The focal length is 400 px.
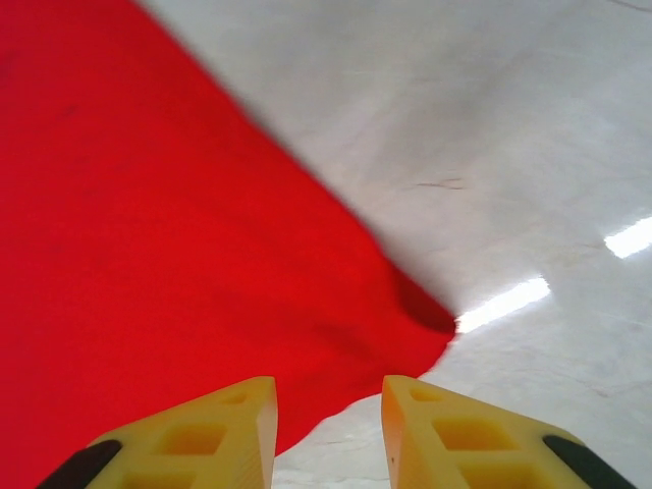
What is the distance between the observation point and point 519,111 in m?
0.127

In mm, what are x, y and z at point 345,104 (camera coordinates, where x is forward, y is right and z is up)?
(141, 9, 50)

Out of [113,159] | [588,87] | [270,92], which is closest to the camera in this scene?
[588,87]

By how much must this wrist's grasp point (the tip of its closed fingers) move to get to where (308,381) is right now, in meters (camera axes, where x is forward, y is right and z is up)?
(0.095, -0.008, -0.029)

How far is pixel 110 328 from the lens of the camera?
0.216 meters

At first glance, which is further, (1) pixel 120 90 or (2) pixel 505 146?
(1) pixel 120 90

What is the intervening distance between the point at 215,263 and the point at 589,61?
0.508 ft

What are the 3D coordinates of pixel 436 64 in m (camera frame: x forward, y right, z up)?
(0.129, 0.037, 0.059)

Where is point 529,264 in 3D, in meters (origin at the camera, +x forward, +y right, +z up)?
(0.143, 0.075, -0.007)

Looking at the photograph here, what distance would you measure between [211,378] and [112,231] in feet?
0.291

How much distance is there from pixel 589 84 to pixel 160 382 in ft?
0.767

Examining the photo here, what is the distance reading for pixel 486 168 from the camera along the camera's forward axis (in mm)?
136

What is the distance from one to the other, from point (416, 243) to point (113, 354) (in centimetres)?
17.9

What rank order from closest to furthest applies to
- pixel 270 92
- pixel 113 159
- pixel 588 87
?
pixel 588 87 < pixel 270 92 < pixel 113 159

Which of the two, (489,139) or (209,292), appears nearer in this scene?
(489,139)

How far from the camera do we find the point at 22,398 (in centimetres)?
26.1

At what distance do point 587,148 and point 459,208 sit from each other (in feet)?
0.140

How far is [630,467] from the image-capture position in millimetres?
160

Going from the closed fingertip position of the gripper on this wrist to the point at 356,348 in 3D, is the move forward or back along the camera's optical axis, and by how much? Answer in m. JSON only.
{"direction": "forward", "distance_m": 0.081}

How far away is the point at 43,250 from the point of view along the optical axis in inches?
8.18

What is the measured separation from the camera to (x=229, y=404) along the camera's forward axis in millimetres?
75

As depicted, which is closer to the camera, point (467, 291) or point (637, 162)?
point (637, 162)

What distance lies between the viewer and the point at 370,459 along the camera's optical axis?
198mm

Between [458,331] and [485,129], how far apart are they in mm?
78

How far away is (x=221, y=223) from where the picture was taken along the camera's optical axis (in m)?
0.172

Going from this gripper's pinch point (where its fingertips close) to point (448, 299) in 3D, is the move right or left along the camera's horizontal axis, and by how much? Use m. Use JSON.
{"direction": "right", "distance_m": 0.048}

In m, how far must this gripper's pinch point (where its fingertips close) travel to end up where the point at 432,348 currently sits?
0.085
